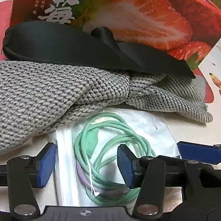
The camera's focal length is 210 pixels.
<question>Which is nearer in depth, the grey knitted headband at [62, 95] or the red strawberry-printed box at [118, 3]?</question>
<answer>The grey knitted headband.</answer>
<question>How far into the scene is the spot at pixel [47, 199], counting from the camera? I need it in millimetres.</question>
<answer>Roughly 140 mm.</answer>
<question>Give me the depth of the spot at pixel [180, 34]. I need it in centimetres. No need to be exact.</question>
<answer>Roughly 27 cm.</answer>
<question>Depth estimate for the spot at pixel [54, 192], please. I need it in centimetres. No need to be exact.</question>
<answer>Roughly 14 cm.</answer>
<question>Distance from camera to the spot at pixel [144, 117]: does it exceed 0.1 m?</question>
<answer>Yep.</answer>
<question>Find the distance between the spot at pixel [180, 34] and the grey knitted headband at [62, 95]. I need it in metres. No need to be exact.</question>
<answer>Roughly 0.21 m.</answer>
